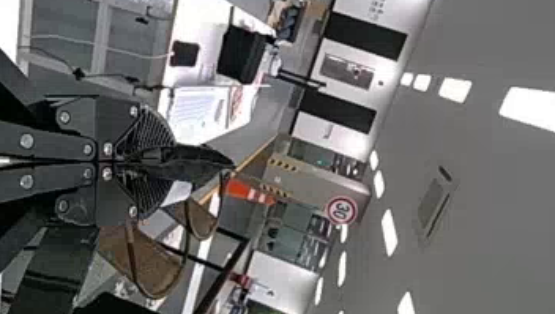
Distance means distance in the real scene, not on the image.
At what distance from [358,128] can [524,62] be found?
20.099 feet

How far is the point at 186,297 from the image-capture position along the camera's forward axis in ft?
17.429

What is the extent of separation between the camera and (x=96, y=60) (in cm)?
118.4

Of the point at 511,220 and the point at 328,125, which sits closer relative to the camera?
the point at 511,220

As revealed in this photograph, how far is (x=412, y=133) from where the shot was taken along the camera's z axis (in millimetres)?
6030

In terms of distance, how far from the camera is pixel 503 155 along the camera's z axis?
2895mm

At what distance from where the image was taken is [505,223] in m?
2.534

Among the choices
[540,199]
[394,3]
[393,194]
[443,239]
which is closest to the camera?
[540,199]

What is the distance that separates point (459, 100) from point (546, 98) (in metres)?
1.844

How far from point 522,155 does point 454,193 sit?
102.8cm

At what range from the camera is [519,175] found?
2.566 m

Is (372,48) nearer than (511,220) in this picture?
No

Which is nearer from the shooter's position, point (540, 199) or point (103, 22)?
point (103, 22)

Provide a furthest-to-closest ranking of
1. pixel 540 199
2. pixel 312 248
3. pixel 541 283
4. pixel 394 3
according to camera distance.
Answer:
1. pixel 312 248
2. pixel 394 3
3. pixel 540 199
4. pixel 541 283

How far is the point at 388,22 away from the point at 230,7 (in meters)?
8.295

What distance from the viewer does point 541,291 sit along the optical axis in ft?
6.455

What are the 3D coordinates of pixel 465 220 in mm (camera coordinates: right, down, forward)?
(1768, 594, 3148)

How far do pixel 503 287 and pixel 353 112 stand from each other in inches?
282.47

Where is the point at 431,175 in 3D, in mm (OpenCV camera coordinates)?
(2007, 249, 4406)

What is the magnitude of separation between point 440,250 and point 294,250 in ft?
26.537

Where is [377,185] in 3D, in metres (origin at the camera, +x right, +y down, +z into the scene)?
(2.169, 0.617, 7.340)

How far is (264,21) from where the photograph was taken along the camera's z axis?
160.05 inches

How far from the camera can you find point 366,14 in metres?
8.624
